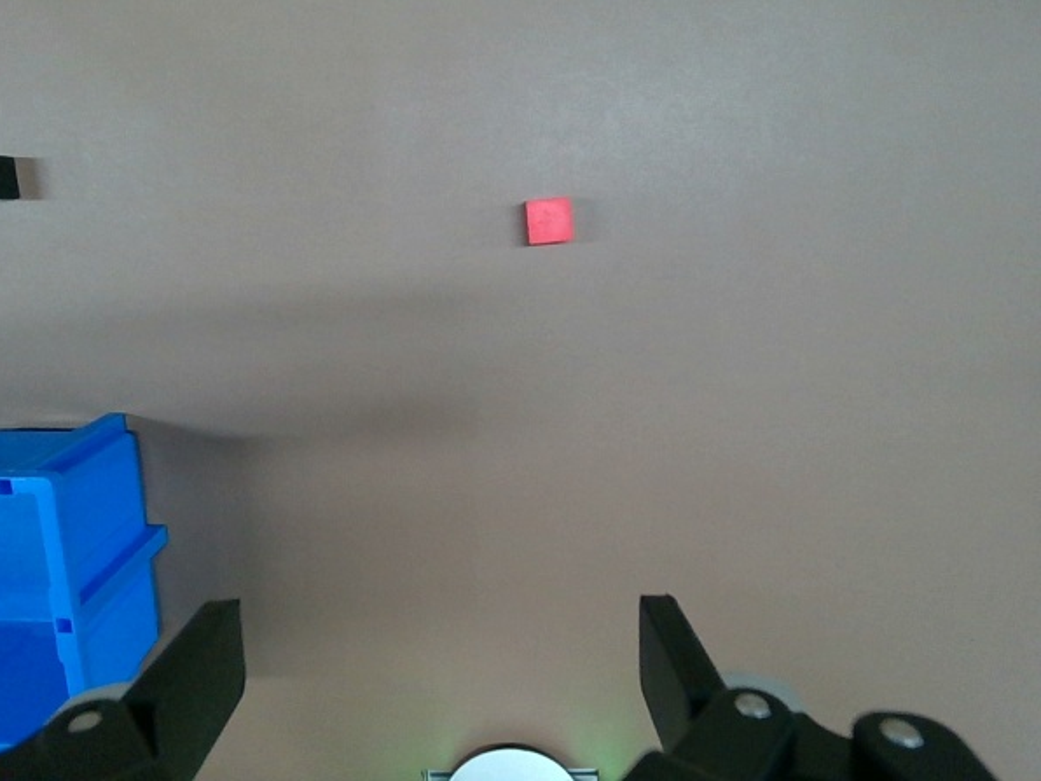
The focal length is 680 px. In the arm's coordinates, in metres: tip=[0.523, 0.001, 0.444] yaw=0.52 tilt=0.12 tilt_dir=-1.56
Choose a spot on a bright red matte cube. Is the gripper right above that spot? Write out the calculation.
Bright red matte cube: at (549, 217)
Going straight down, the gripper lands at: (499, 319)
Gap right in the image ≈ 0.043 m
Gap up in the image ≈ 0.087 m
Image right, in the arm's axes = (cos(yaw), sin(yaw)) = (cos(0.52), sin(0.52)) = (0.868, 0.497)
Image up, in the arm's axes = (-sin(yaw), cos(yaw)) = (-0.497, 0.868)
Move = gap right × image right + gap up × image up = 0.043 × (0.868, 0.497) + 0.087 × (-0.497, 0.868) = (-0.006, 0.097) m
Goal = tip + move = (0.523, 0.001) + (-0.006, 0.097) = (0.517, 0.098) m
Distance to move = √((-0.006)² + 0.097²) = 0.097 m
Lined up (within 0.02 m)? 0.097 ≥ 0.02, so no
